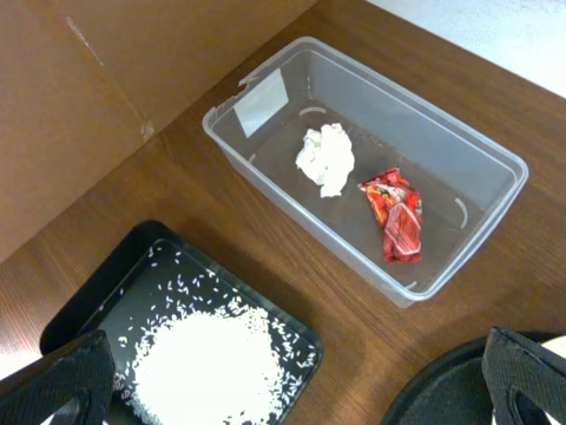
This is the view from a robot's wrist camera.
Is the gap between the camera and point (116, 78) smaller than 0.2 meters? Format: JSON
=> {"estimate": false}
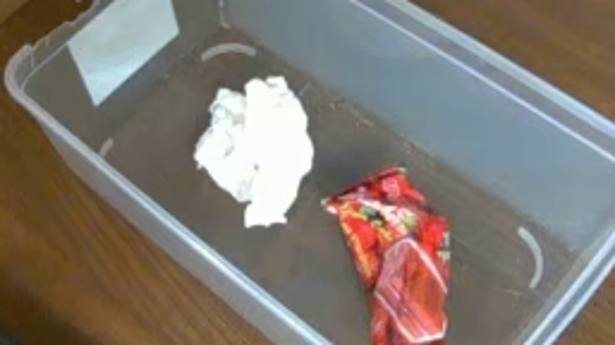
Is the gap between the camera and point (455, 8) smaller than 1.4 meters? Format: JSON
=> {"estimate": true}
